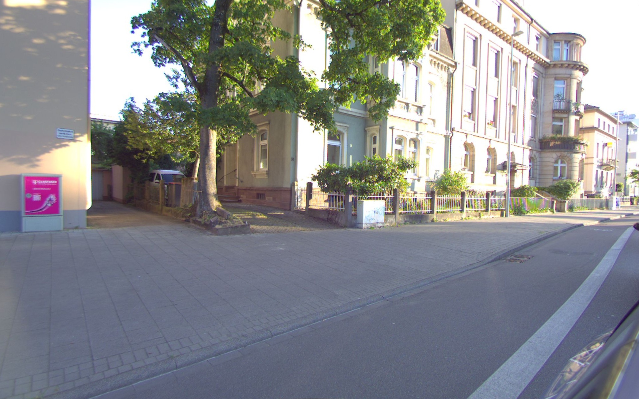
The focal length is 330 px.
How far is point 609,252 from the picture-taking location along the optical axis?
8.72m

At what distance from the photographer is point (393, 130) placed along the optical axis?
16.4 meters

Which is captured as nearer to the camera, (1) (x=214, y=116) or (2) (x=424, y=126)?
(1) (x=214, y=116)

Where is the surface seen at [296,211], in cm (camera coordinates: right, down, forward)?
(-79, 66, 1374)

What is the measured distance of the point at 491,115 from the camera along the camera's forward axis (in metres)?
25.8

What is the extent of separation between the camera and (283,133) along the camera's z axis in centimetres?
1486

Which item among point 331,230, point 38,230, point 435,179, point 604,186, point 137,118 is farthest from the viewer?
point 604,186

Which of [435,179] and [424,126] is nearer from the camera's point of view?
[424,126]

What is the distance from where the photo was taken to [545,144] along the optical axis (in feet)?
104

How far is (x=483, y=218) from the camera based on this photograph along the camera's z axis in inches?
643

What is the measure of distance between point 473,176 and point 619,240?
13.4 metres

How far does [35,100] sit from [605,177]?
200 ft

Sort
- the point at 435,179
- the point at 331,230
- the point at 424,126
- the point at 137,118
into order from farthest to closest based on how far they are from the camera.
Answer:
the point at 435,179 → the point at 424,126 → the point at 137,118 → the point at 331,230

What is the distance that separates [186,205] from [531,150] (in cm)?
3093

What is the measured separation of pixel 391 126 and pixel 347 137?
7.41 feet

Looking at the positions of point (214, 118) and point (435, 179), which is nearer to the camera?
point (214, 118)

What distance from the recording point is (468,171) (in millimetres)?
23636

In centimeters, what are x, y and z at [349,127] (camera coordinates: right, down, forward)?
(171, -327, 1637)

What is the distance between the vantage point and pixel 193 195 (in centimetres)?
1077

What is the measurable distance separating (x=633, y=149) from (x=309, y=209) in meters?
70.4

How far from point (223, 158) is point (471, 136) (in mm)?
17088

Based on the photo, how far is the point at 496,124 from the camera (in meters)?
26.4

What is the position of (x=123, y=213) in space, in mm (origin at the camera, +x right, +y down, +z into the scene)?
(-7719, 710, 13298)
